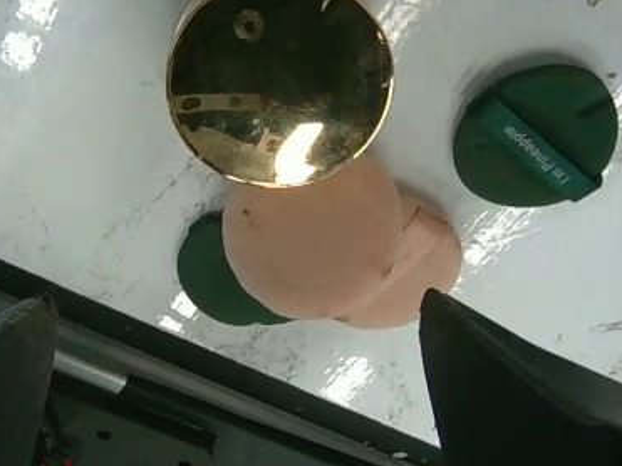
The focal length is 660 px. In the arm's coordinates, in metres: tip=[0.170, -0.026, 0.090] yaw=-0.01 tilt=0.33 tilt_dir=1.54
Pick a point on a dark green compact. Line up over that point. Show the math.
Dark green compact: pixel (537, 138)
Spot straight below the gripper: (235, 152)
Gap right in the image ~ 0.095 m
Gap up in the image ~ 0.010 m
Image right, in the arm's axes = (cos(yaw), sin(yaw)) = (cos(-0.01), sin(-0.01)) = (1.000, -0.010)
Image up, in the arm's axes = (-sin(yaw), cos(yaw)) = (0.010, 1.000)
Move = gap right * image right + gap up * image up = 0.095 * (1.000, -0.010) + 0.010 * (0.010, 1.000) = (0.095, 0.009) m
Goal = tip + move = (0.170, -0.026) + (0.095, 0.009) = (0.265, -0.017) m
Length of the move = sqrt(0.095**2 + 0.009**2) = 0.095 m
Lined up already (within 0.02 m)? 0.095 >= 0.02, so no
